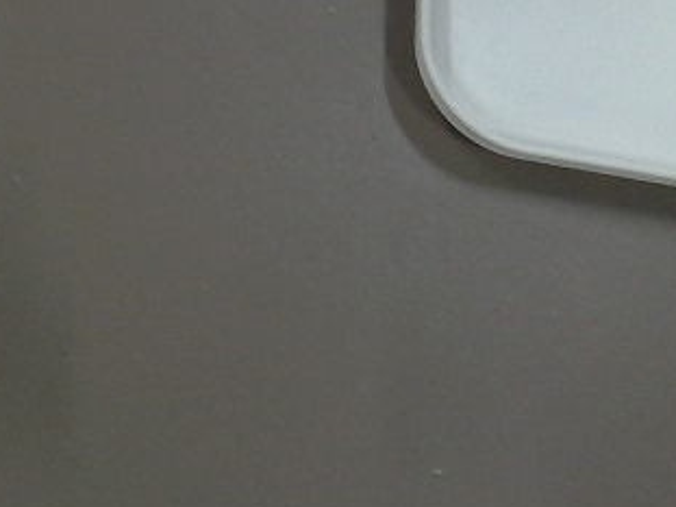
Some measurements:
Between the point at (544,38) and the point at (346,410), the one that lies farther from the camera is the point at (544,38).
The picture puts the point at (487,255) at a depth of 31.5cm.
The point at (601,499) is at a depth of 30.6cm.
